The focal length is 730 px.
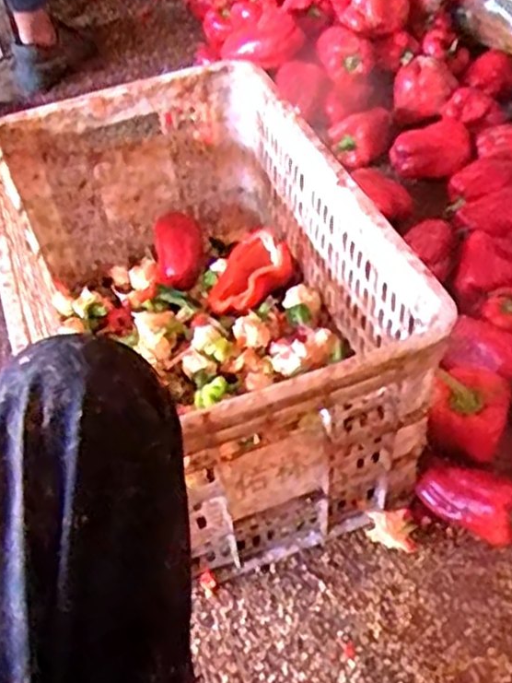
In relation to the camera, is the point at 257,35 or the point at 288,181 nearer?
the point at 288,181

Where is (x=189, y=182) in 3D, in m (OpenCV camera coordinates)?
(-0.095, -0.227, 1.034)

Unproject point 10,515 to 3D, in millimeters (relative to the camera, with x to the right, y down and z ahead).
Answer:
(-136, 96, 400)

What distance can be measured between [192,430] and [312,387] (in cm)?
9.9

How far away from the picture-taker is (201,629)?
2.387 ft

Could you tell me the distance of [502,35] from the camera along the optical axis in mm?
1236

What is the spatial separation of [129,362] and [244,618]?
15.58 inches

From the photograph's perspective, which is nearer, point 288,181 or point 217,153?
point 288,181

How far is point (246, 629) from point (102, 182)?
0.593 metres

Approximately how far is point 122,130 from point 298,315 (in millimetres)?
335

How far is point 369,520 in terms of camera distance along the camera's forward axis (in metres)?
0.779

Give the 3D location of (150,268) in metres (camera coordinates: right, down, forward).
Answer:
(-0.144, -0.099, 0.989)

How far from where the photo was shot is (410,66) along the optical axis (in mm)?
1218

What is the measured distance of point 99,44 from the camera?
4.925 feet

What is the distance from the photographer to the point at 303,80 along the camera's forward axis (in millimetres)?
1258

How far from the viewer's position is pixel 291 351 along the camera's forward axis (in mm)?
827

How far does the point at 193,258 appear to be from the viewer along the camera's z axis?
1.011 meters

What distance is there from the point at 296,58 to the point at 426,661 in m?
0.956

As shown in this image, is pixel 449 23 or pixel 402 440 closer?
pixel 402 440

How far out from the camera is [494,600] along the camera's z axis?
72.8cm

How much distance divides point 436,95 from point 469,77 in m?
0.098

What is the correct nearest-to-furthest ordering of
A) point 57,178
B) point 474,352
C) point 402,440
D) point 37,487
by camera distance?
point 37,487, point 402,440, point 474,352, point 57,178

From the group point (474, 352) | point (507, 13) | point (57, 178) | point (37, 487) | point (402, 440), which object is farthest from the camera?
point (507, 13)
